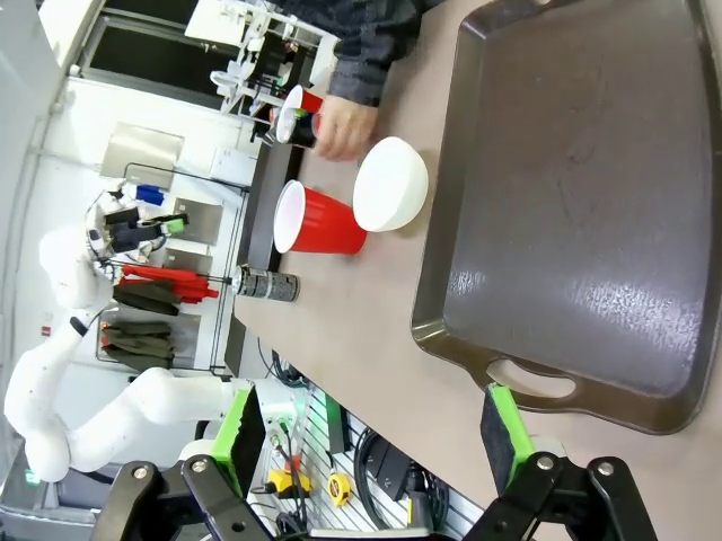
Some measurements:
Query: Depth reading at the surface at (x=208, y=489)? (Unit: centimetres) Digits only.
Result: 8.3
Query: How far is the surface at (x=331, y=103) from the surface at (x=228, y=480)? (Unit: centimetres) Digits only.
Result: 51.6
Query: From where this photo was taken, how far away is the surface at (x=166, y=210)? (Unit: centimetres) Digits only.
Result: 338.8
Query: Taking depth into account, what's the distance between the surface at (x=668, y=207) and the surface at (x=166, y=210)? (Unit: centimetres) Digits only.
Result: 380.1
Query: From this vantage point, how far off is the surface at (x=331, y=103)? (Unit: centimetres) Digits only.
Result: 51.7
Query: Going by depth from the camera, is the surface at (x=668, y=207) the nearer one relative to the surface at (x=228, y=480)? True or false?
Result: false
